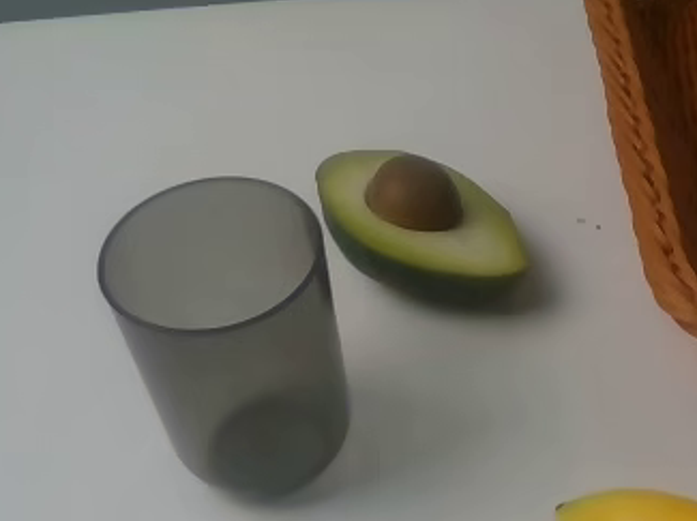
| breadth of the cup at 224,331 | 0.06 meters. |
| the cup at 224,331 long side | 0.11 meters. |
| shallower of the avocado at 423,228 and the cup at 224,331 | The cup. |
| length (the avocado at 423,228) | 0.09 meters. |
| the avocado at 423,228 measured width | 0.05 meters. |
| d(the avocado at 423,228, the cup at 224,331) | 0.13 meters. |
